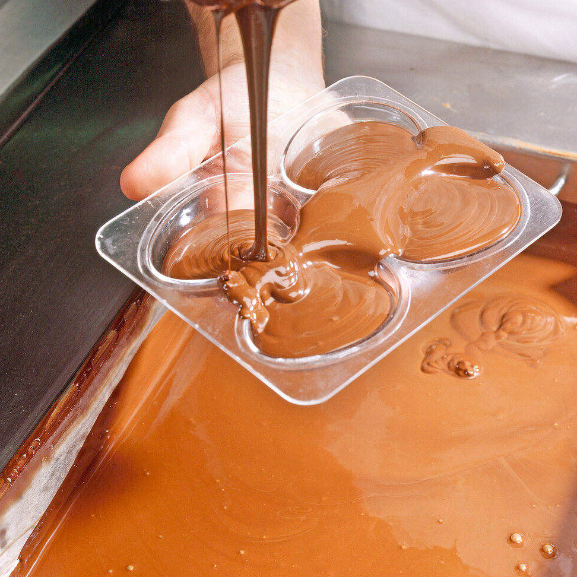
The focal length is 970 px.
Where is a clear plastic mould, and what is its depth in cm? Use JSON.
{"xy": [286, 203], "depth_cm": 52.9}
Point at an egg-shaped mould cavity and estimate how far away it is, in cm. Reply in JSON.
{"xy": [350, 349], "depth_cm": 45.5}
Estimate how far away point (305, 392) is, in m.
0.441
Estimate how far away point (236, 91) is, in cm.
64.0
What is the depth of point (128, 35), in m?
0.734
